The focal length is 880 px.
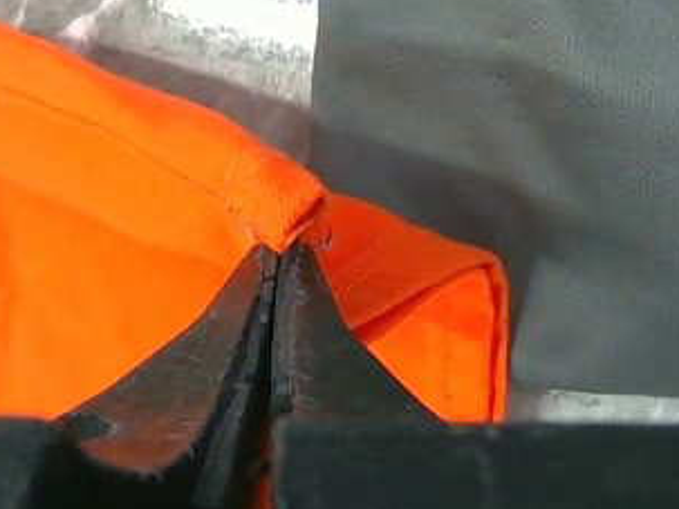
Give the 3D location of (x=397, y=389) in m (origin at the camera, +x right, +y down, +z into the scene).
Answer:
(0.006, 0.013, 0.089)

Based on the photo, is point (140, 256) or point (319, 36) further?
point (140, 256)

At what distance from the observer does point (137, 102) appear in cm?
22.4

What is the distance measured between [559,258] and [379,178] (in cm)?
4.9

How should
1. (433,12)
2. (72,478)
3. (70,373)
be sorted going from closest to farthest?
(72,478)
(433,12)
(70,373)

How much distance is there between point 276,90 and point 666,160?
0.370 feet

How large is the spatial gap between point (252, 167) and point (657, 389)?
10.1 centimetres

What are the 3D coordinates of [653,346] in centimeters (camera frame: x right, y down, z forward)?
(6.6, 1.9, 19.0)

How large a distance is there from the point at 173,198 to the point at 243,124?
35 millimetres

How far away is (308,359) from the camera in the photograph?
9.6 centimetres

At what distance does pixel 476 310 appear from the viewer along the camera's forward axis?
0.204 meters

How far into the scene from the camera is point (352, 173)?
22.4cm

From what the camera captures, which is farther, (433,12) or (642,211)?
(433,12)

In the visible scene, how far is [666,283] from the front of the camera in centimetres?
18.3

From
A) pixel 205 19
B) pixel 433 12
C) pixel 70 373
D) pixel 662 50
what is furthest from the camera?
pixel 70 373

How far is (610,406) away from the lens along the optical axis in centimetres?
21.6

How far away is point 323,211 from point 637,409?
0.094m

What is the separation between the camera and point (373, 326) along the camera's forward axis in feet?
0.613

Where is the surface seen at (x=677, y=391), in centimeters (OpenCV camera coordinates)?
(7.4, 2.9, 19.8)

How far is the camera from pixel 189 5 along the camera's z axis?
0.850 feet

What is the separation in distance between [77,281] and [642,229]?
180 mm

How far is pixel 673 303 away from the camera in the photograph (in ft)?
0.602

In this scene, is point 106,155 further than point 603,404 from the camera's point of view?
Yes
